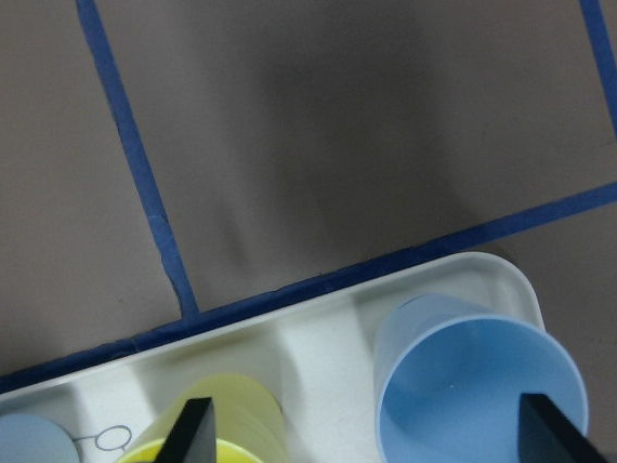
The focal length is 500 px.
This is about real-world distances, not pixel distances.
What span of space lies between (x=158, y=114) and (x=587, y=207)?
0.222 metres

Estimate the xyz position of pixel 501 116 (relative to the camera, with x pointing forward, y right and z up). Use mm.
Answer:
(250, 98, 58)

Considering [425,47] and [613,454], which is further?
[613,454]

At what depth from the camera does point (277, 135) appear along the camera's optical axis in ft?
0.819

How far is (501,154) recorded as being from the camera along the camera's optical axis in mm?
252

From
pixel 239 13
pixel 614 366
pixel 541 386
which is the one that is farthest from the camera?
pixel 614 366

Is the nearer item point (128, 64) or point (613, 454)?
point (128, 64)

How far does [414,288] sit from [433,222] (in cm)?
3.5

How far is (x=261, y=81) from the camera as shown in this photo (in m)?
0.247

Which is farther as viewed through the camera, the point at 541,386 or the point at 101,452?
the point at 101,452

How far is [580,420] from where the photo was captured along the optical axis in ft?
0.583

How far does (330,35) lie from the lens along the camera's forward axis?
0.804 feet

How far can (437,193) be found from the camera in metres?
0.253

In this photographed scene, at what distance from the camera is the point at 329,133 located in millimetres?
250

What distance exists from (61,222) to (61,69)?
0.243 ft

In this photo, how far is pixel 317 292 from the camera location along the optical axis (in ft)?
0.845

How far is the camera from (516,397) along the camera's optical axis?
216 millimetres

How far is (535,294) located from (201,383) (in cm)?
17.1

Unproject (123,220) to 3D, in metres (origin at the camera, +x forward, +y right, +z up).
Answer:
(0.253, -0.092, 0.006)

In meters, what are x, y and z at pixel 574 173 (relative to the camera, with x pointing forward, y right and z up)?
(0.253, 0.137, 0.030)

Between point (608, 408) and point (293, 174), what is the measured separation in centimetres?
21.1

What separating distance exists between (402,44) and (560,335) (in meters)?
0.172

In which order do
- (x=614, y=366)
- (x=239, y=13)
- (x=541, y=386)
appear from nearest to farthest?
(x=541, y=386) → (x=239, y=13) → (x=614, y=366)
